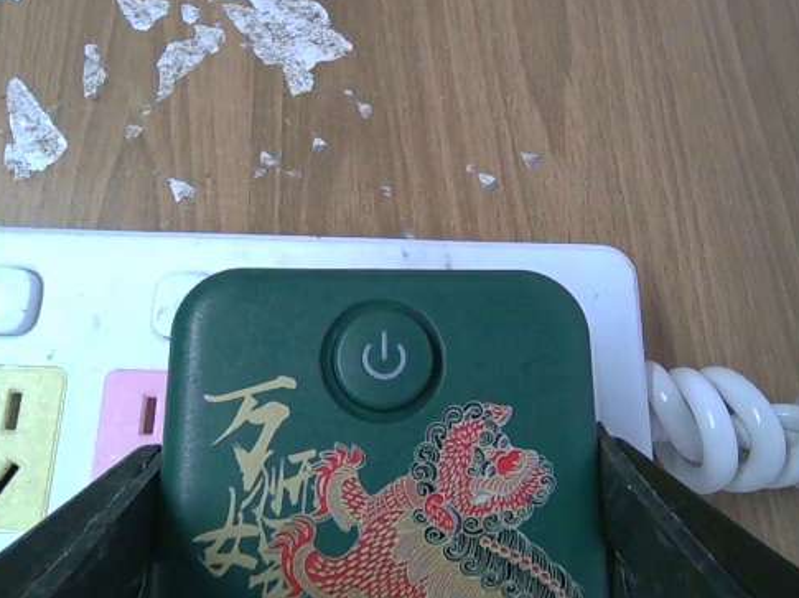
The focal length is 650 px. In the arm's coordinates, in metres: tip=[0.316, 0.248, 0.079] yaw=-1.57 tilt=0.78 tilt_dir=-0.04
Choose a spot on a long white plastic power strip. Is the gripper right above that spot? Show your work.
Long white plastic power strip: pixel (14, 290)
Where the gripper would land: (379, 481)
Gap right in the picture: about -0.080 m
Gap up in the picture: about 0.041 m
Picture right, in the arm's axes = (cos(yaw), sin(yaw)) = (cos(-1.57), sin(-1.57)) = (0.001, -1.000)
Picture up, in the arm's axes = (-sin(yaw), cos(yaw)) = (1.000, 0.001)
Move = gap right * picture right + gap up * picture up = -0.080 * (0.001, -1.000) + 0.041 * (1.000, 0.001) = (0.041, 0.080) m
Goal = tip + move = (0.316, 0.248) + (0.041, 0.080) = (0.357, 0.328) m
Distance to move = sqrt(0.041^2 + 0.080^2) = 0.090 m
Lined up (within 0.02 m)? 0.090 >= 0.02, so no
